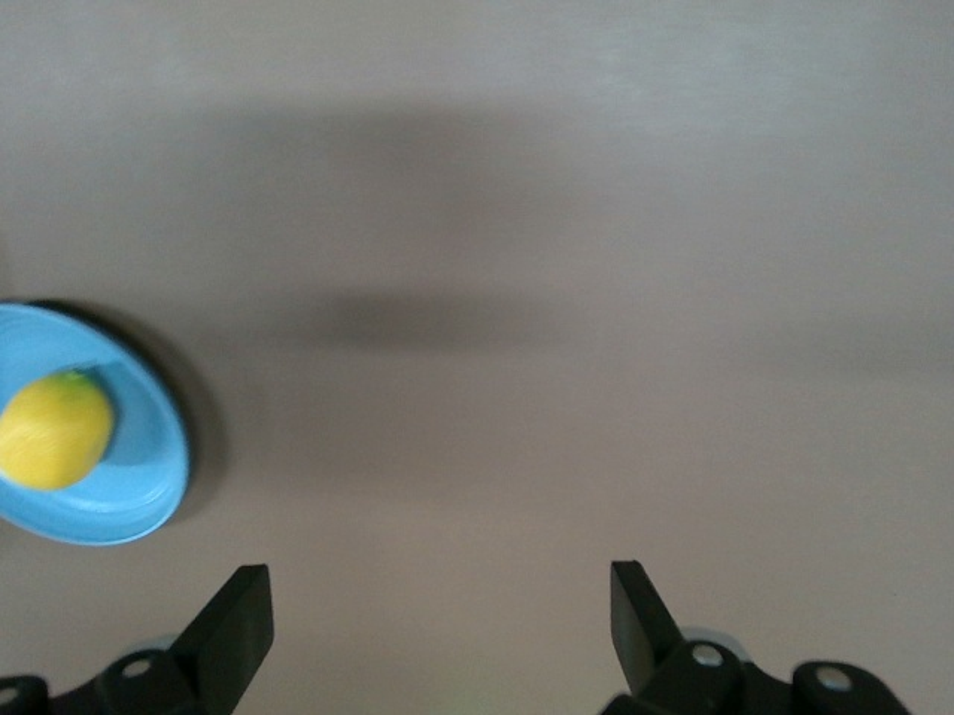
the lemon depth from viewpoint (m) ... 0.374
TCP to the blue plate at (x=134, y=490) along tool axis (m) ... 0.278
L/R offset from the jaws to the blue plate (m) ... left 0.256
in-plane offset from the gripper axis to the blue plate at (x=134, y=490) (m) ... left 0.256 and down 0.075
